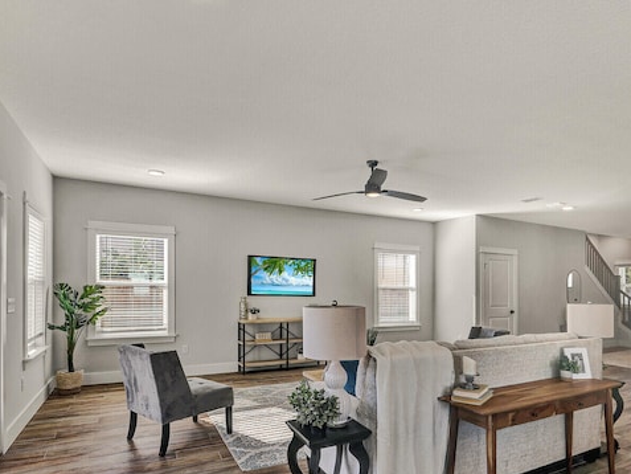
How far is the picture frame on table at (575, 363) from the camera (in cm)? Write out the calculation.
Edge pixels: (577, 347), (577, 379)
True span ≈ 23.0 cm
Span in pixels = 379 − 347 = 32 px
Focal length ≈ 420 px
Distance from the camera = focal length × true span / span in pixels = 420 × 23.0 / 32 = 301.9 cm
